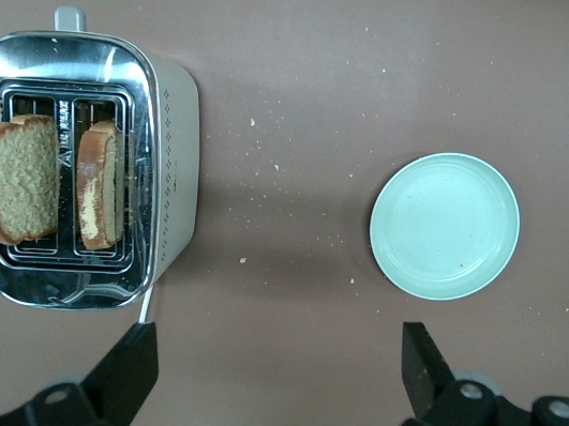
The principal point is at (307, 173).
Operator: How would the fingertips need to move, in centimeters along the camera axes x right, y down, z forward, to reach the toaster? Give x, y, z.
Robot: (-18.1, -14.3, 18.2)
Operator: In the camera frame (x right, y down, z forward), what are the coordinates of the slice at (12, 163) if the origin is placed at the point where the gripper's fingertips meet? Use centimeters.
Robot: (-22.7, -7.1, 16.6)
